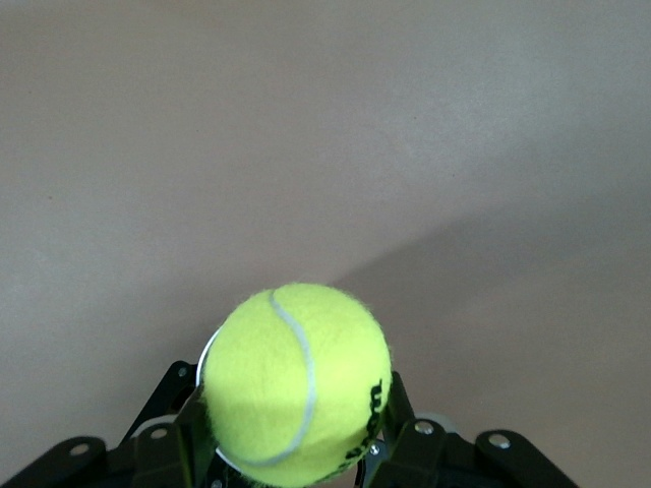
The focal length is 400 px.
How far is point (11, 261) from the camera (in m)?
0.35
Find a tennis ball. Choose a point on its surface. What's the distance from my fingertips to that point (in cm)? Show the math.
Where the fingertips would meet: at (302, 388), depth ≈ 16.4 cm
Tennis ball: at (297, 370), depth ≈ 12.0 cm
Forward = object depth - fingertip depth = 12.0 - 16.4 = -4.4 cm
Right of the fingertips ≈ 0.1 cm
Down from the fingertips ≈ -2.2 cm
Distance = √(forward² + right² + down²) = √((-4.4)² + 0.1² + (-2.2)²) = 4.9 cm
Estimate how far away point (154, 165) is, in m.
0.35
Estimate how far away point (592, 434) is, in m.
0.39
